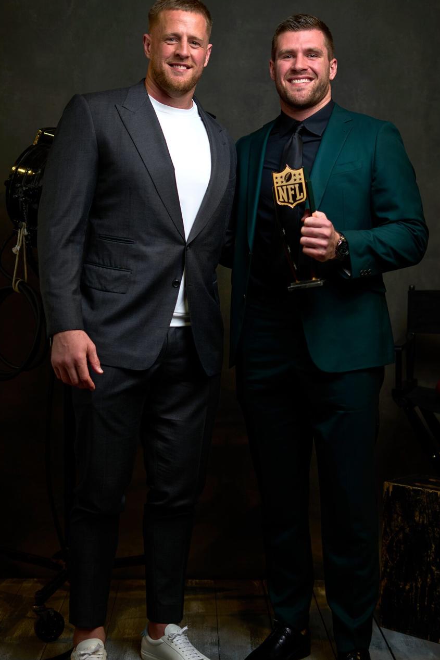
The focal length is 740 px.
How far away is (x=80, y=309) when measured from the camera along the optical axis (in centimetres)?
199

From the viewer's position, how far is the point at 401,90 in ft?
9.78

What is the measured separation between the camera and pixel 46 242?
198cm

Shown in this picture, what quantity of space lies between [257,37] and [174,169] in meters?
1.15

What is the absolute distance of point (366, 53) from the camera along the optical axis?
2.96 m

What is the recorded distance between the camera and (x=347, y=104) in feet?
9.70

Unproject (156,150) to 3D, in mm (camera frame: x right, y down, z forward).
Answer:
(-176, -496, 2050)

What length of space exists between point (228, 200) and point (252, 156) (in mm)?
171

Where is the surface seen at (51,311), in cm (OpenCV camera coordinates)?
(-45, -5, 197)

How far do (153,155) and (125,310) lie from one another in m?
0.43

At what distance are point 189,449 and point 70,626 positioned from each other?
2.77 ft

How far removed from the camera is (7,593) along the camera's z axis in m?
2.81

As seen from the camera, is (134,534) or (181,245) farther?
(134,534)

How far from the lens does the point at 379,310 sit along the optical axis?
212cm

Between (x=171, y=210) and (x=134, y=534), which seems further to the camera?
(x=134, y=534)

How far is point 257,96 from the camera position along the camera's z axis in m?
2.95

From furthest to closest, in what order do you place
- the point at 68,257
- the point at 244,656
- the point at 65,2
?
the point at 65,2 → the point at 244,656 → the point at 68,257

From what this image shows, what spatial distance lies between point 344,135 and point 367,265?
1.29 feet

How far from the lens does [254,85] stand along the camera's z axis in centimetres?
295

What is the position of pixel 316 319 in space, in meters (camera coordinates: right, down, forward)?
(0.27, -0.03, 2.08)

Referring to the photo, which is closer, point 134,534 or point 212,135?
point 212,135

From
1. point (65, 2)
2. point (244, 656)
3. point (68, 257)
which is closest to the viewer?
point (68, 257)

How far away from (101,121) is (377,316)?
0.95 metres
